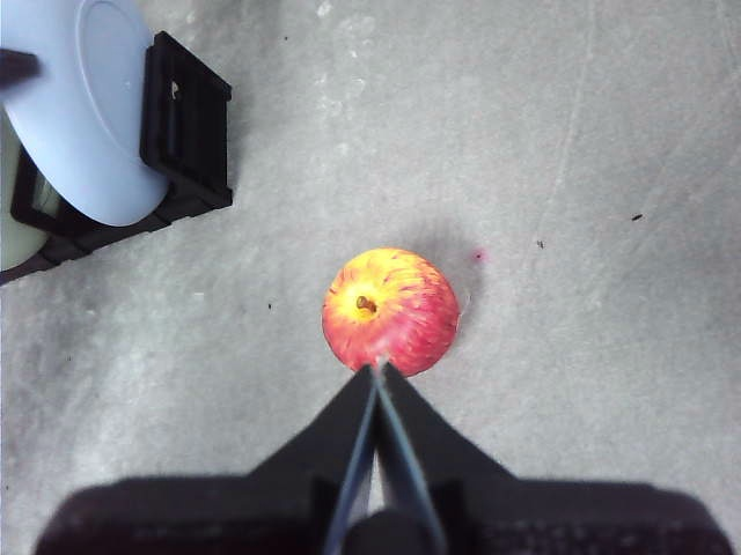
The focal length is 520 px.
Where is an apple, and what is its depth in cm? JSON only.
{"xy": [389, 309], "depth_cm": 27.3}
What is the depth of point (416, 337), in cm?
26.9
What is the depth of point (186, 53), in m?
0.43
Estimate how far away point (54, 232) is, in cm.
46.8
